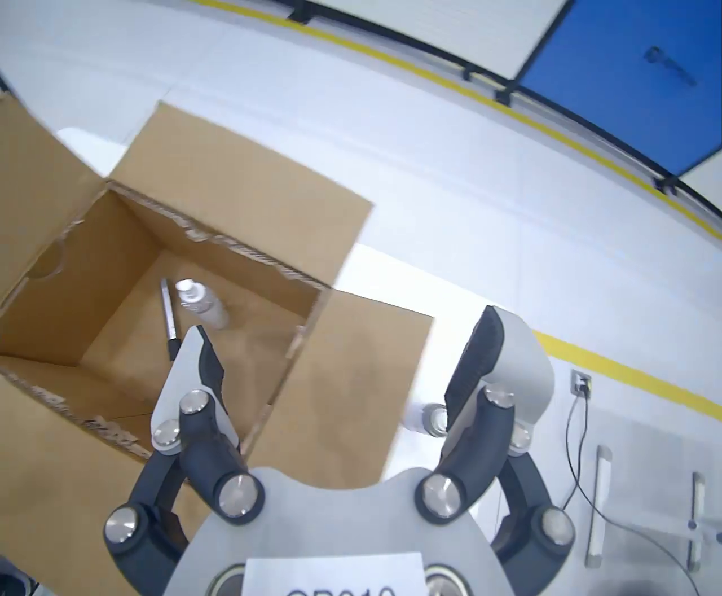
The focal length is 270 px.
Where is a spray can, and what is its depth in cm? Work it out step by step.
Pixel: (427, 419)
Opposite edges: (424, 433), (425, 404)
Apparent span = sqrt((425 - 424)**2 + (433 - 404)**2) = 29 px
True span ~ 4.2 cm
Depth = focal length * true span / apparent span = 270 * 4.2 / 29 = 39.1 cm
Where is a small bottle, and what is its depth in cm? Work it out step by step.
Pixel: (199, 298)
Opposite edges: (194, 313), (211, 291)
Apparent span = sqrt((211 - 194)**2 + (313 - 291)**2) = 28 px
True span ~ 3.5 cm
Depth = focal length * true span / apparent span = 270 * 3.5 / 28 = 33.8 cm
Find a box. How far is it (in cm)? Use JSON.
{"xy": [319, 365], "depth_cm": 27.5}
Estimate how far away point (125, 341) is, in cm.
39.4
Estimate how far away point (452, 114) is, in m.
1.68
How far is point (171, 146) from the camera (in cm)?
31.4
